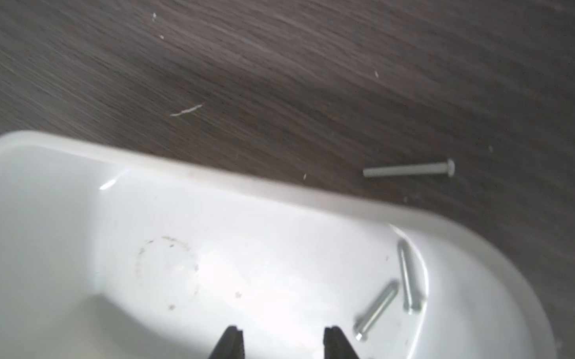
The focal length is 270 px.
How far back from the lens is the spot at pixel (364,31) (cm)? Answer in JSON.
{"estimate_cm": 13.8}
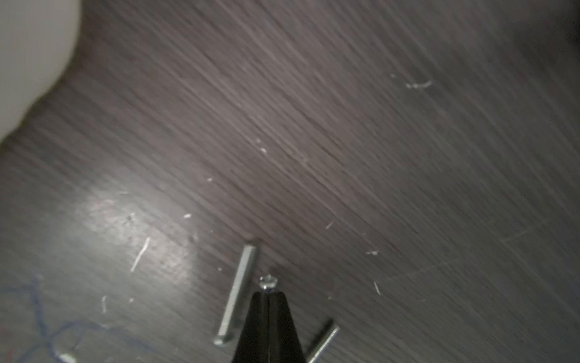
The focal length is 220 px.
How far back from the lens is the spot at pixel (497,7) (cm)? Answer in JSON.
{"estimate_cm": 9.7}
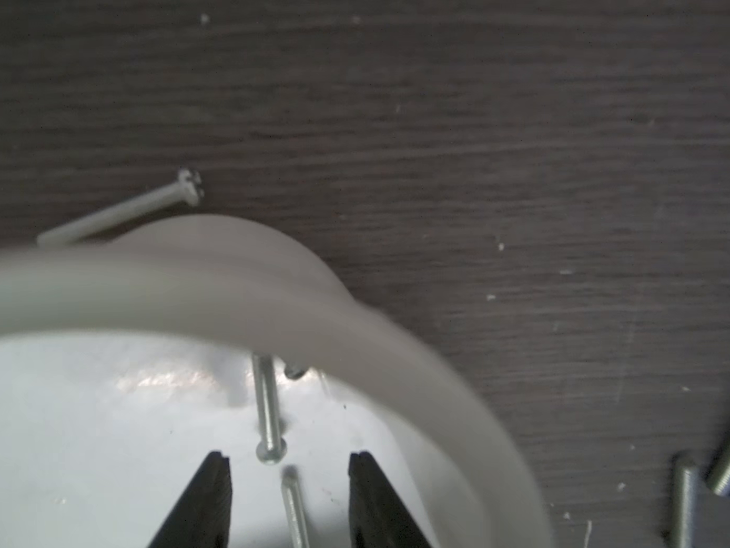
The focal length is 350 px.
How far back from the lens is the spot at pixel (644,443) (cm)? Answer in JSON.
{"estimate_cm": 14.5}
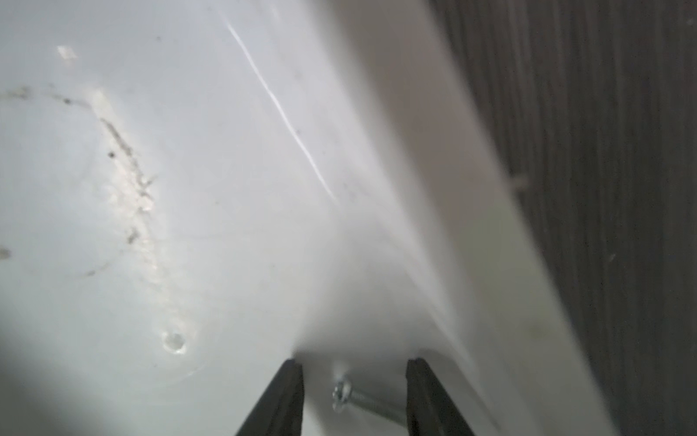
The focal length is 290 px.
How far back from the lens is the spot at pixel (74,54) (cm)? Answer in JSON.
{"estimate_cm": 7.3}
